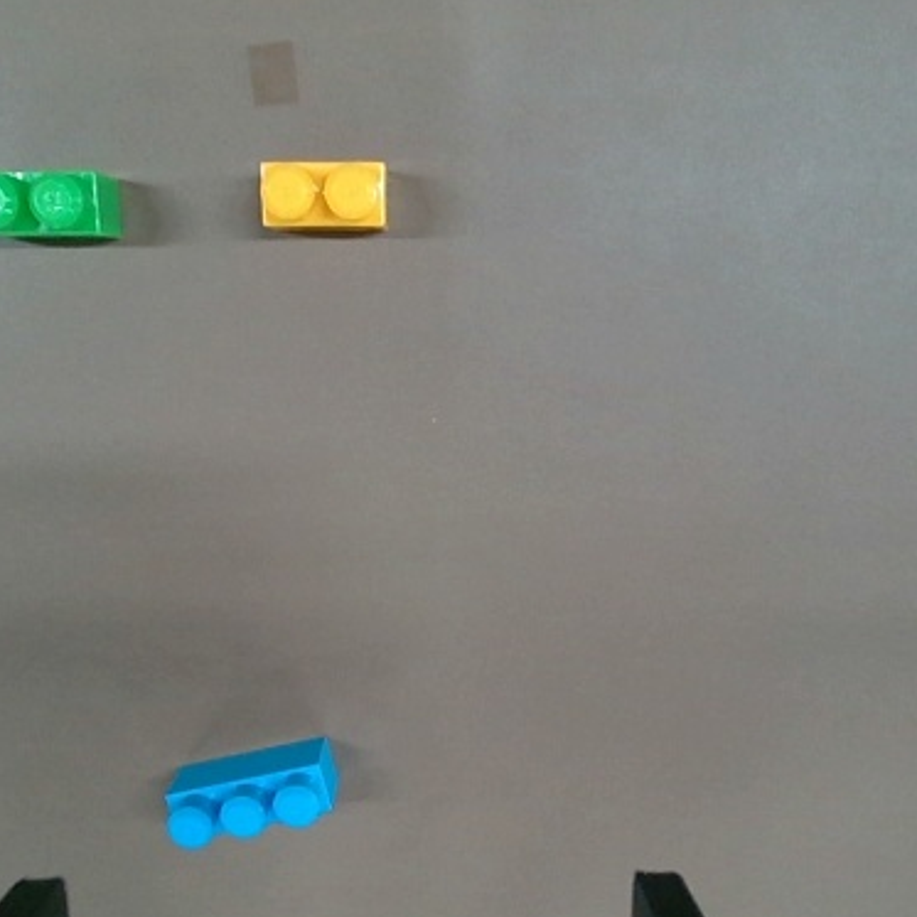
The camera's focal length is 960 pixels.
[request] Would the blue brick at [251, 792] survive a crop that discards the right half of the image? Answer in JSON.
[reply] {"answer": "yes"}
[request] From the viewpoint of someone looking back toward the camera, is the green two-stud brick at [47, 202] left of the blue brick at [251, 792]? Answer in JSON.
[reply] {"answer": "no"}
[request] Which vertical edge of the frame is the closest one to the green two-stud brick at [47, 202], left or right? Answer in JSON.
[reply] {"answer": "left"}
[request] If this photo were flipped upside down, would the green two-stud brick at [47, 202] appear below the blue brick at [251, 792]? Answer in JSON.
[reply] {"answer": "yes"}
